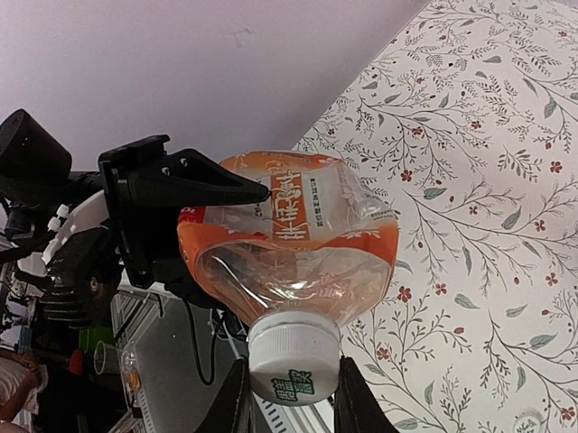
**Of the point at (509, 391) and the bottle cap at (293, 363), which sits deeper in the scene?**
the point at (509, 391)

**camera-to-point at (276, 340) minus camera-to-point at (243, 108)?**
-46.5 centimetres

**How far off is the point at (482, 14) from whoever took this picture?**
40.2 centimetres

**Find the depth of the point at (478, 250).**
30.7 centimetres

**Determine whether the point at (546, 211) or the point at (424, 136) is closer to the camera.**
the point at (546, 211)

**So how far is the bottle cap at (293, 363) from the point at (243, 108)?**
53.4 centimetres

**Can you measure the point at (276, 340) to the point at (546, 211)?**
34.9 centimetres

